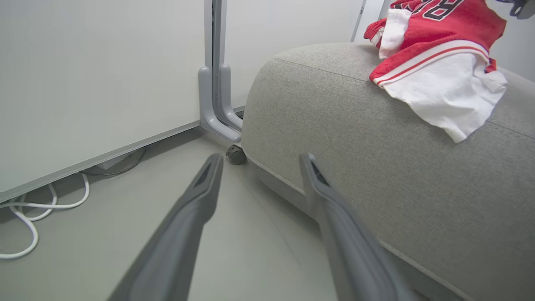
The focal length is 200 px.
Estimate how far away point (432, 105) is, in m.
0.219
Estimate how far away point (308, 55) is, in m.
0.344
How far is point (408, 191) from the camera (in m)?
0.257
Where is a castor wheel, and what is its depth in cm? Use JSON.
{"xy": [235, 153], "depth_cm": 58.8}
